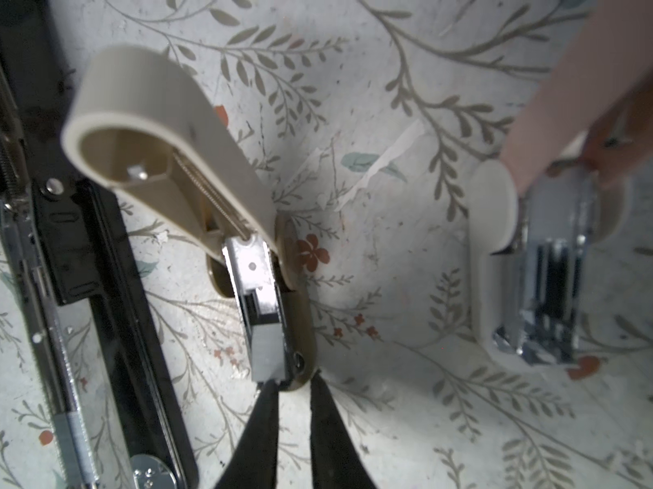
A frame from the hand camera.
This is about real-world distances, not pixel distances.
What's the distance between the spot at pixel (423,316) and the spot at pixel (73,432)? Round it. 14 cm
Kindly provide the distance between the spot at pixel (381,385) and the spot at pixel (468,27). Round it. 12 cm
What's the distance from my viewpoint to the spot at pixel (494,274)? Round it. 10 cm
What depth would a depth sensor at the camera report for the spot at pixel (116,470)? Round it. 10 cm
